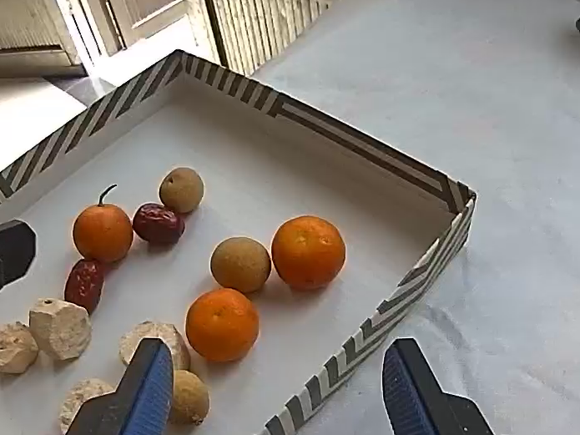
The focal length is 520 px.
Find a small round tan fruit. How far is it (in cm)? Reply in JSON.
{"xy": [239, 264], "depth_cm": 23.2}
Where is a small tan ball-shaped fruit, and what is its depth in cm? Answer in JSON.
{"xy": [189, 407], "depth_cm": 19.5}
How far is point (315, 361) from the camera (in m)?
0.218
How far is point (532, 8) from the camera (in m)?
0.377
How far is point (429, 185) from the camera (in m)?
0.238
